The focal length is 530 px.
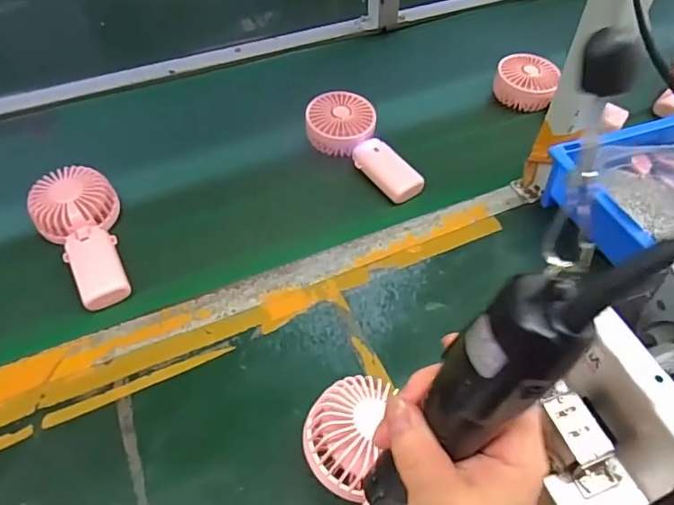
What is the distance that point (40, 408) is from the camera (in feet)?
1.493

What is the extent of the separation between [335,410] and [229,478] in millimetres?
107

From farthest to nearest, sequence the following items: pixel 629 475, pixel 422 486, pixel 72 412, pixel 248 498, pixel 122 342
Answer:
pixel 122 342
pixel 72 412
pixel 248 498
pixel 629 475
pixel 422 486

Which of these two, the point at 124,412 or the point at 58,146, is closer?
the point at 124,412

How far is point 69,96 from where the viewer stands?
71.8 cm

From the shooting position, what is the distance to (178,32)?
3.233 ft

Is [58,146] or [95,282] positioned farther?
[58,146]

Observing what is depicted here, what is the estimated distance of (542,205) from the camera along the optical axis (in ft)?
1.965

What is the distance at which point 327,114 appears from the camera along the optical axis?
655mm

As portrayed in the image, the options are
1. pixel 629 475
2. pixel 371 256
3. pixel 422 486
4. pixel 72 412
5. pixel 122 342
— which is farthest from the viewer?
pixel 371 256

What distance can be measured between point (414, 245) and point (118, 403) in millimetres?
323

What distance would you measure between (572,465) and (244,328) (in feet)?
0.991

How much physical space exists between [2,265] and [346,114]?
1.393 feet

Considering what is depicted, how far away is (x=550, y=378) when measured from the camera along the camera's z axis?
0.198m

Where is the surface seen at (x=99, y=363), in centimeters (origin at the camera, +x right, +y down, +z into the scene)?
(-21.6, 10.1, 48.2)

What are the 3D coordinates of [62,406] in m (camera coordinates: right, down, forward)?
(-0.235, 0.132, 0.455)

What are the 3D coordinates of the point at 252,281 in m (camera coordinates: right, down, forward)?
(-0.087, 0.030, 0.543)

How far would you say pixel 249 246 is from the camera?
63.3cm

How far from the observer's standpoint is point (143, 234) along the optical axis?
0.596m

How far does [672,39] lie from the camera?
3.357 feet

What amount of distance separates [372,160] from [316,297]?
0.632 feet

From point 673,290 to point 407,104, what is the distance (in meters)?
0.467
